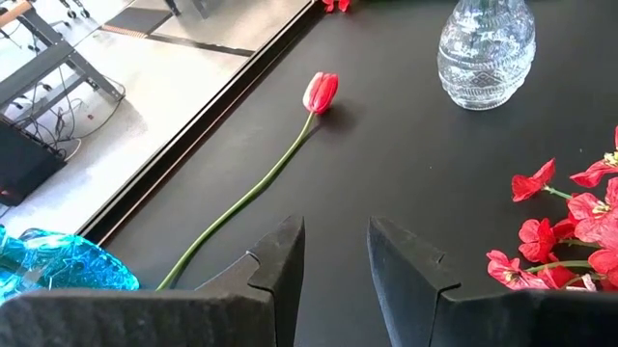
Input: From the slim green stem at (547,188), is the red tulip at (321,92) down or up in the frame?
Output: Up
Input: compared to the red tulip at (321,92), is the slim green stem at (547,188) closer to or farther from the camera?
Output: Closer
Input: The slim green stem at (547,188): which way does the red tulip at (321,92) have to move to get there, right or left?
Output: Right
